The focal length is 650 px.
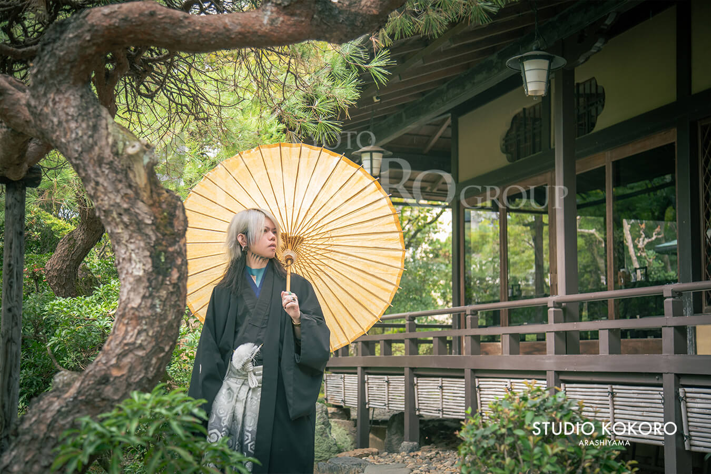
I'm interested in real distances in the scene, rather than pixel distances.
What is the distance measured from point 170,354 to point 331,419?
6729 mm

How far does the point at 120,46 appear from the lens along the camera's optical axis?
2410 mm

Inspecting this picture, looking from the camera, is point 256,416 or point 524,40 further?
point 524,40

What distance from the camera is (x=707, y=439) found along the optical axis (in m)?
4.00

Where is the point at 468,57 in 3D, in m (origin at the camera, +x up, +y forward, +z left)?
(2.07, 7.50, -1.30)

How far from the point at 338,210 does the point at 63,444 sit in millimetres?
1863

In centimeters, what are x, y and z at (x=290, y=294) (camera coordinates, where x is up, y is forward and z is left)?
(-27, 311, 31)

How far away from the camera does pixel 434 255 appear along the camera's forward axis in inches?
692

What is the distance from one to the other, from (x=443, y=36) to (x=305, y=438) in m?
4.08

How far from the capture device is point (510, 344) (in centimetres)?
577

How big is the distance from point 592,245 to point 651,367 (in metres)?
3.46

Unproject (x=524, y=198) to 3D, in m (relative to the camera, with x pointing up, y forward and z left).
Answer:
(0.51, 8.56, -2.21)

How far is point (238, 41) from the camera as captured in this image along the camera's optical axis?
2471 millimetres

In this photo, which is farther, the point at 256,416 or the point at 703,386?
the point at 703,386

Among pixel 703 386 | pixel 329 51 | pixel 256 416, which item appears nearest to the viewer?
pixel 256 416

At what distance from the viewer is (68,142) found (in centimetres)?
229

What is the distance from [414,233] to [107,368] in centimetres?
1575

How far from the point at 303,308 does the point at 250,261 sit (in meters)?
0.36

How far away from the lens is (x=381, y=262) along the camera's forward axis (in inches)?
142

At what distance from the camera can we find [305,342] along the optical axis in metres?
3.13

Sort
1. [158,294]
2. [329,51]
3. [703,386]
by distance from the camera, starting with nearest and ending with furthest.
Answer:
[158,294] → [703,386] → [329,51]

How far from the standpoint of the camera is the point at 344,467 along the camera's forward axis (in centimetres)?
629
